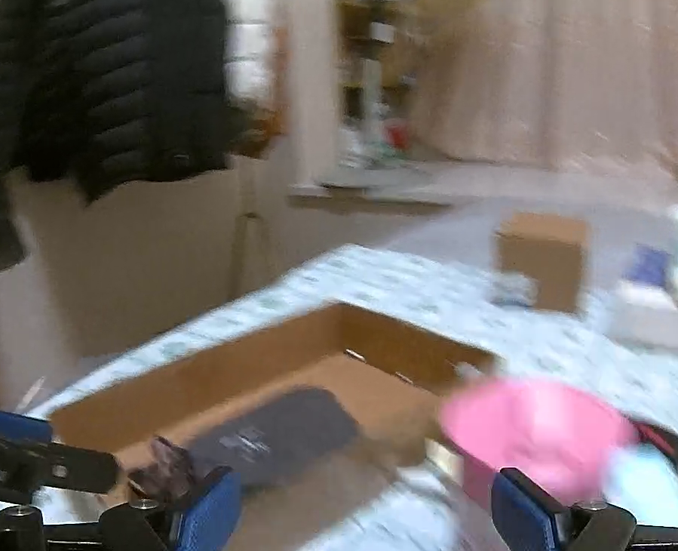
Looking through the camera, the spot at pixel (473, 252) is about 96 cm away.
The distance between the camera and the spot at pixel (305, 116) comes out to 193 cm.
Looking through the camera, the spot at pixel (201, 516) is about 10 cm away.
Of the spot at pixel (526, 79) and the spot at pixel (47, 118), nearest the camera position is the spot at pixel (47, 118).
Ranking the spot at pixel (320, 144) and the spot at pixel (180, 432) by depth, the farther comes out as the spot at pixel (320, 144).
